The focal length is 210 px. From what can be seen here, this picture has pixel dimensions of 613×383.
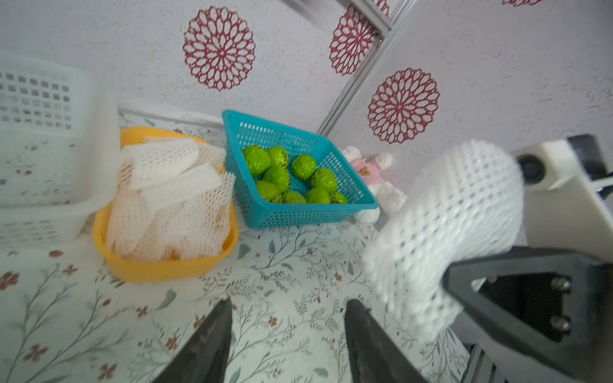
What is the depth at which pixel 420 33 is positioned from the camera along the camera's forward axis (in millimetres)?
596

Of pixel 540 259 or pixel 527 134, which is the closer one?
pixel 540 259

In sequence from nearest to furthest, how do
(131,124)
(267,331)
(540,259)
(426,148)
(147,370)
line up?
(540,259) < (147,370) < (267,331) < (131,124) < (426,148)

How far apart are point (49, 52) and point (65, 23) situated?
60 millimetres

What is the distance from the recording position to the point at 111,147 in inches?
10.14

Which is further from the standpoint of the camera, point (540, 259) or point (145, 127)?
point (145, 127)

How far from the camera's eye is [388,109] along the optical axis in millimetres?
674

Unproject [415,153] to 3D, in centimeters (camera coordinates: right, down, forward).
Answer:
(35.8, -9.9, 61.8)

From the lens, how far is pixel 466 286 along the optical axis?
0.397ft

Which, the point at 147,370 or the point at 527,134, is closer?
the point at 147,370

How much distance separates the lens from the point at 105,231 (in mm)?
244

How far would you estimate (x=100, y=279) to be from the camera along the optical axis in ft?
0.84

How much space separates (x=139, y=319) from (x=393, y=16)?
0.86 metres

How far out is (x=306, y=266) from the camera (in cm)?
42.3

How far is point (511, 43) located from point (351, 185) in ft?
1.47

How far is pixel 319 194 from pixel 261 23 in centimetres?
39.9

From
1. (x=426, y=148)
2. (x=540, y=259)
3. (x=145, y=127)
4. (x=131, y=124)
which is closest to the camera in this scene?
(x=540, y=259)

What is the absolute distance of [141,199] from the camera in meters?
0.29

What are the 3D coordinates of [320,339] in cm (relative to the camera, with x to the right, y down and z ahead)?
(4.6, 22.3, 34.0)

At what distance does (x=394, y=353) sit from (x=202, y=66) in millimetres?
599

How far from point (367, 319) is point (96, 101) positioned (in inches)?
17.20

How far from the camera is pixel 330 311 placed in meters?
0.38

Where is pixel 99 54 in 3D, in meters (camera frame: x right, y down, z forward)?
(-0.367, -0.244, 0.409)
